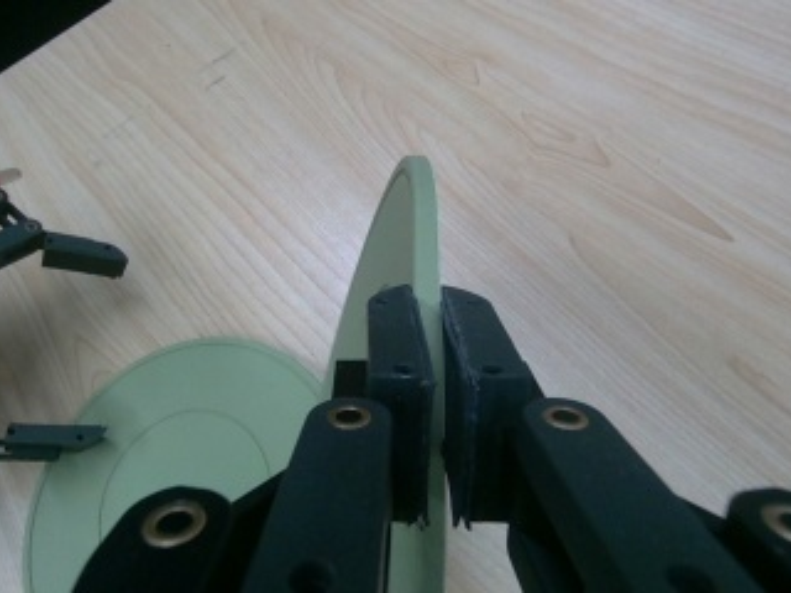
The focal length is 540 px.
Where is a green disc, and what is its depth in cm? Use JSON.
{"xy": [201, 411], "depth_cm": 25.5}
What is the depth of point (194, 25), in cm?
42.1
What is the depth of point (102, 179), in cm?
36.2
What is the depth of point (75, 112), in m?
0.40
